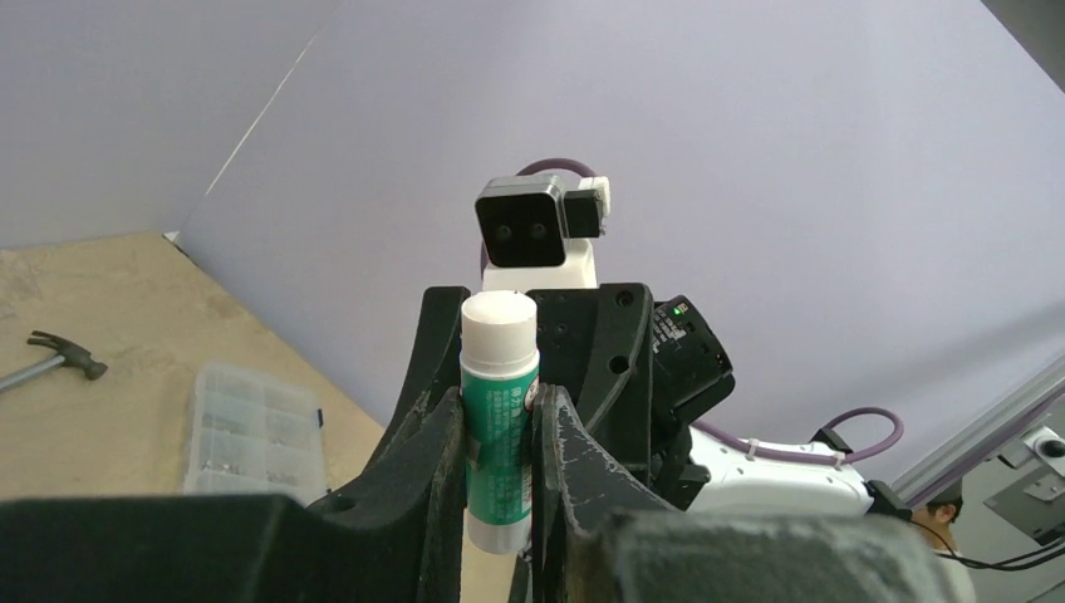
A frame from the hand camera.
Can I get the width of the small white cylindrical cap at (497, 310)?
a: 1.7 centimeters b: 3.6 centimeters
a

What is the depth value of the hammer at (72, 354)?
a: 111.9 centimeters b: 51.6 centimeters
b

